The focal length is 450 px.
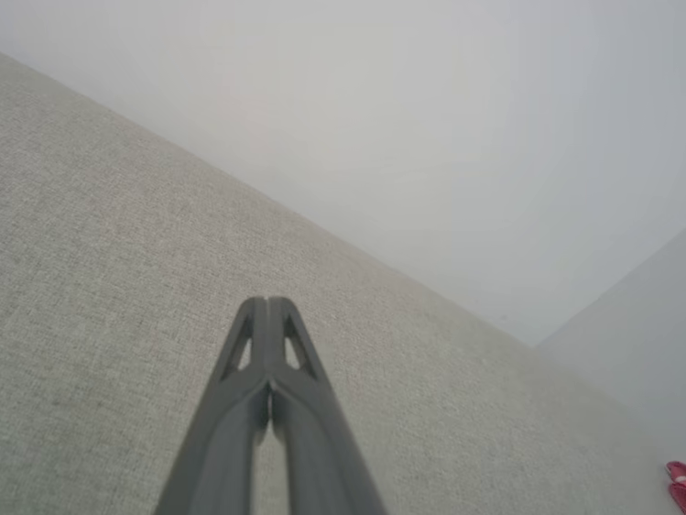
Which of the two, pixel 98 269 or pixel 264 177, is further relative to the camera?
pixel 264 177

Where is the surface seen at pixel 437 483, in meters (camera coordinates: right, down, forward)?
(0.054, 0.133, 0.281)

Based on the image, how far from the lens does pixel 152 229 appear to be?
0.940 feet

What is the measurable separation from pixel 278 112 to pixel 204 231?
1.079ft

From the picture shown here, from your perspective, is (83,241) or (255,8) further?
(255,8)

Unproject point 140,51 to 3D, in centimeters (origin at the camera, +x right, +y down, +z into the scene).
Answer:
(-25.6, -26.3, 53.2)

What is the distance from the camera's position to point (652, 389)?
1006 mm

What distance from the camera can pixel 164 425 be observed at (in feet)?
0.65

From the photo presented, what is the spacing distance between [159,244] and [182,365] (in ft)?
0.30

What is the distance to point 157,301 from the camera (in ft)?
0.80

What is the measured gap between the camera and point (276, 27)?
53.6cm

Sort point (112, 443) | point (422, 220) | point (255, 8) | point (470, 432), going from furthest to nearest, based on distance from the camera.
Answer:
1. point (422, 220)
2. point (255, 8)
3. point (470, 432)
4. point (112, 443)

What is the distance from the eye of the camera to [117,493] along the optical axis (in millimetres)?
167

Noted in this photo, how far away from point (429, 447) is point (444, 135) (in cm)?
45.6

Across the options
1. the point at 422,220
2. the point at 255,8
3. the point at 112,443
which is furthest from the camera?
the point at 422,220

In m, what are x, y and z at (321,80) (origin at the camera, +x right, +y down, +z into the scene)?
(-0.028, -0.231, 0.580)

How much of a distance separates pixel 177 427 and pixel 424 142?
538 mm

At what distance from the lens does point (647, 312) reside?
0.88 m

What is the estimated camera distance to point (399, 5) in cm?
53.4

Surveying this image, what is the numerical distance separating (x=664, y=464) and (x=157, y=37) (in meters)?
0.78

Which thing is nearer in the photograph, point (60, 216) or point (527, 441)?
point (60, 216)

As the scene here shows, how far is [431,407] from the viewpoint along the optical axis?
332 millimetres

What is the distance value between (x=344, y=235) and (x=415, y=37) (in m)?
0.30
